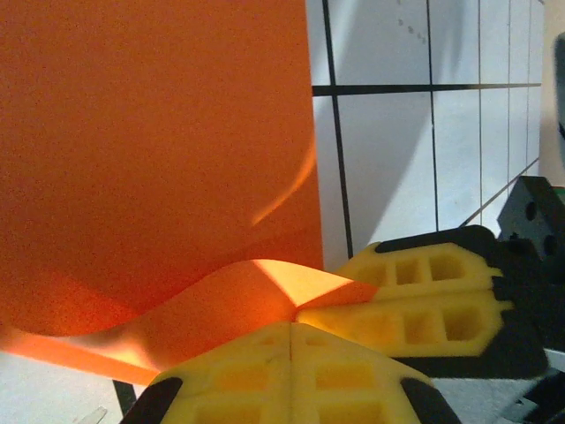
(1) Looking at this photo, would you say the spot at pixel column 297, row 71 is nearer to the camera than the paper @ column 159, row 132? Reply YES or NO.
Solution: NO
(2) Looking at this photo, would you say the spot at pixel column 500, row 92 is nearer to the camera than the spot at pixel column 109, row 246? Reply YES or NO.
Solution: NO
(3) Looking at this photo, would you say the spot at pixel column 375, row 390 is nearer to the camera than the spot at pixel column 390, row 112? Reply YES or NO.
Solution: YES
